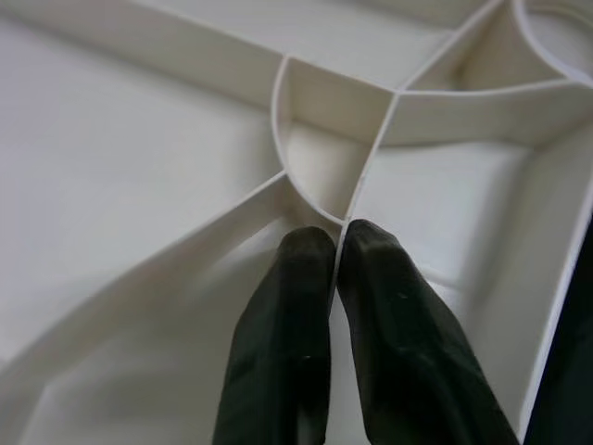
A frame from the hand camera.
Between pixel (364, 271) and pixel (125, 116), the one closer to the camera is pixel (364, 271).
Pixel (246, 132) lies at roughly 5 inches from the camera.
The straight-line distance between pixel (246, 132) and pixel (342, 287) is 2 inches.
From the camera's viewpoint, the closer of pixel (56, 62) and pixel (104, 245) is pixel (104, 245).
From where the picture was taken, pixel (342, 287) is about 3 inches away.
Pixel (125, 116) and pixel (364, 271) sit about 4 inches from each other.
